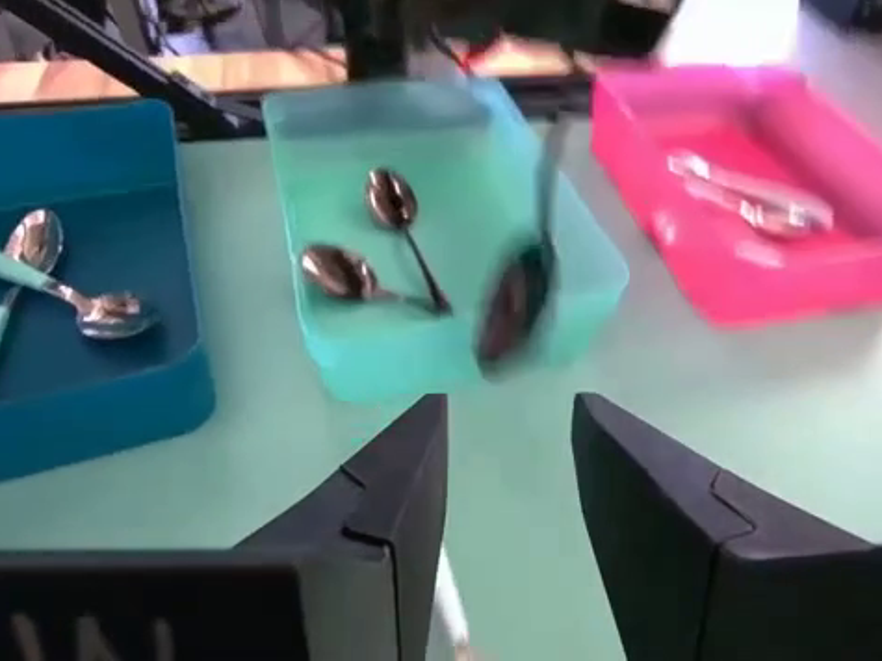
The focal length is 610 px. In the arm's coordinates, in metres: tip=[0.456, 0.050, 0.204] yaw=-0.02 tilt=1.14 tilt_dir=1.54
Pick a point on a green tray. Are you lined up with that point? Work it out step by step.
Green tray: at (431, 233)
Spot straight below the gripper: below the image
Gap right in the image ~ -0.034 m
Gap up in the image ~ 0.305 m
Image right, in the arm's axes = (cos(yaw), sin(yaw)) = (cos(-0.02), sin(-0.02)) = (1.000, -0.020)
Image up, in the arm's axes = (-sin(yaw), cos(yaw)) = (0.020, 1.000)
Move = gap right * image right + gap up * image up = -0.034 * (1.000, -0.020) + 0.305 * (0.020, 1.000) = (-0.028, 0.306) m
Target = tip + move = (0.456, 0.050) + (-0.028, 0.306) = (0.428, 0.356) m
Distance to move = sqrt((-0.028)**2 + 0.306**2) = 0.307 m
Lined up (within 0.02 m)? 0.307 >= 0.02, so no
